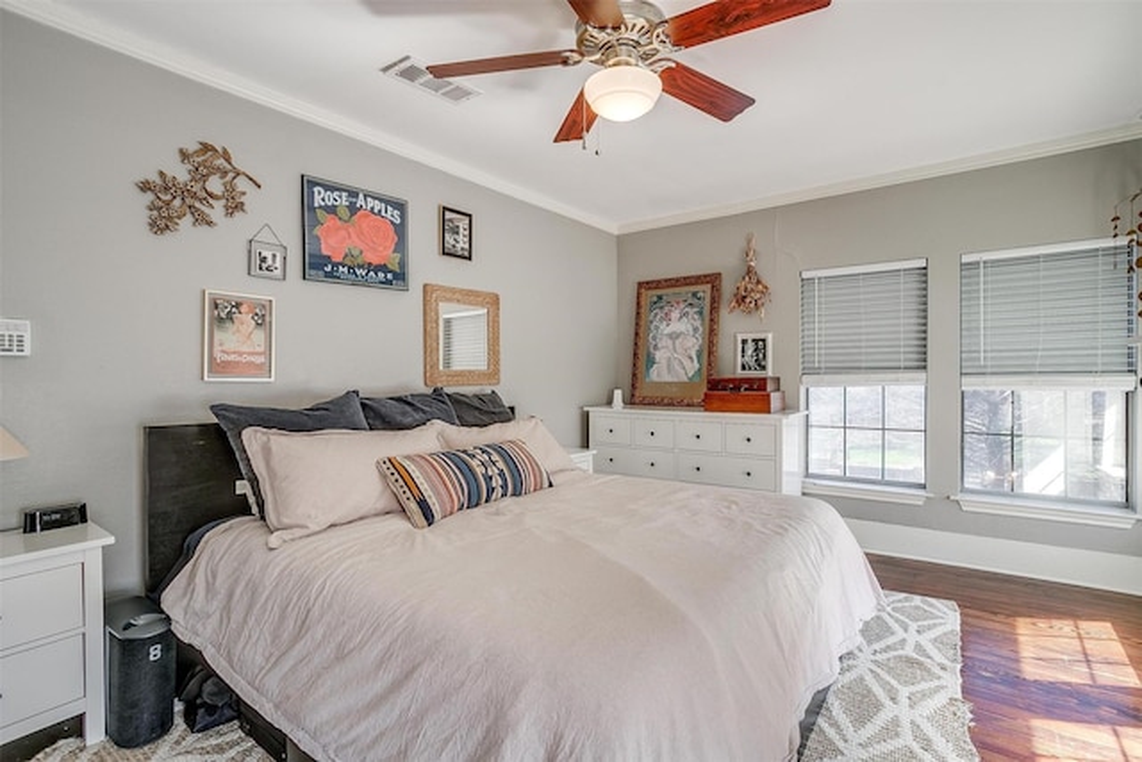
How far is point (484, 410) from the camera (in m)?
3.145
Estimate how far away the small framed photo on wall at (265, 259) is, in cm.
256.4
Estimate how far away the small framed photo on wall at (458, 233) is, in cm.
343.4
